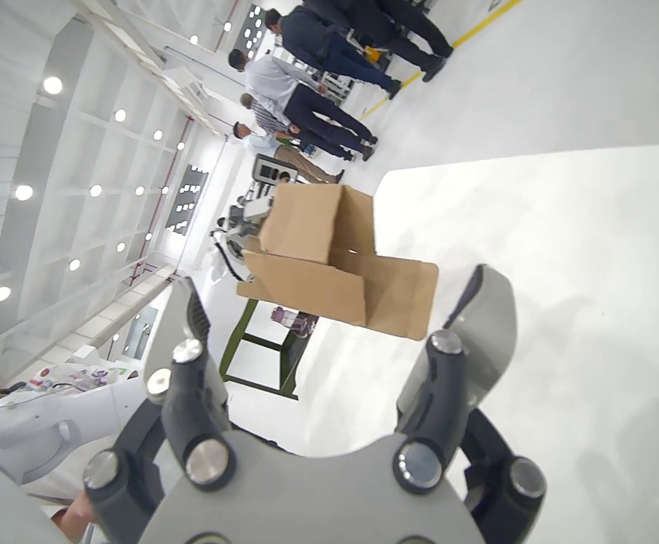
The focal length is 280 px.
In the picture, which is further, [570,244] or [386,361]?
[386,361]

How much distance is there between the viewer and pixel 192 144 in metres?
5.944

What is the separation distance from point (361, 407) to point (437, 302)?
8.38 inches

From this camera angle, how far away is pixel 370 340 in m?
0.483

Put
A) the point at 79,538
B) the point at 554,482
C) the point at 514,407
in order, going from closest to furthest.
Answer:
1. the point at 554,482
2. the point at 514,407
3. the point at 79,538

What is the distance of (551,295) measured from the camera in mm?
233

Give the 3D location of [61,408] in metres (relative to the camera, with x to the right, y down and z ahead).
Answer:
(-0.447, 0.228, 0.427)

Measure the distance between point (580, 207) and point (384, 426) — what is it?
13.17 inches

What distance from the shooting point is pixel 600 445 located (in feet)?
0.546

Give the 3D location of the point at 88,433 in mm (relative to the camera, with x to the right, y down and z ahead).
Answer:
(-415, 278, 446)

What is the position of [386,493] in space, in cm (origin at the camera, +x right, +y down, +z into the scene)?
(1.1, 4.4, 5.4)

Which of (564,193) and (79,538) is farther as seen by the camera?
(79,538)

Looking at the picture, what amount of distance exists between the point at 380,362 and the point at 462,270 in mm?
192

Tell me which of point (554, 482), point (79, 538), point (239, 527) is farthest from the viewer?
point (79, 538)

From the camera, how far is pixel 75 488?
62.5 centimetres

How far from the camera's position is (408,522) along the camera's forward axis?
1.96 inches

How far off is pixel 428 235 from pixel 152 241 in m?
7.035

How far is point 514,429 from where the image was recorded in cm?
22.3

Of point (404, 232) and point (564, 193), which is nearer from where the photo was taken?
point (564, 193)

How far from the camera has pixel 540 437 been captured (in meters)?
0.203

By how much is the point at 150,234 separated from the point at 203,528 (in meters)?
7.287

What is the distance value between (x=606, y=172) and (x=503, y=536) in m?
0.293

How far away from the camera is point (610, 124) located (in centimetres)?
80.7
